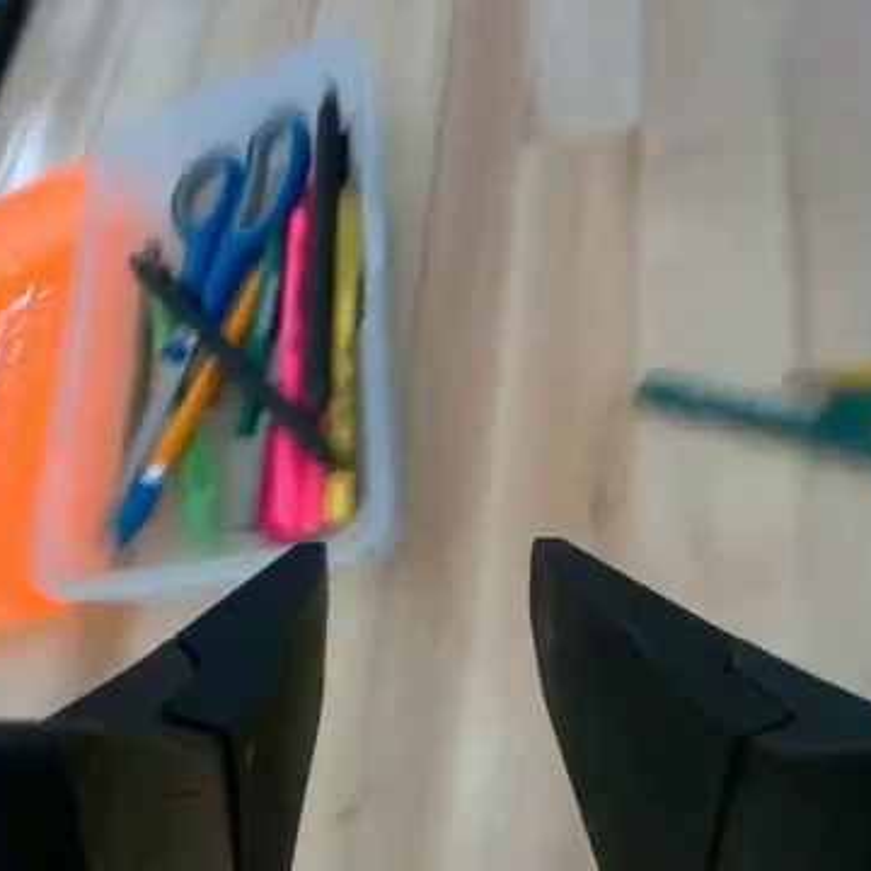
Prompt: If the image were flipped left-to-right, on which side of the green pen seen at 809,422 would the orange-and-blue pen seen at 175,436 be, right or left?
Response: right

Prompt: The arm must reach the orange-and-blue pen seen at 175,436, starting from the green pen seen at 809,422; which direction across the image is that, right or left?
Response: left

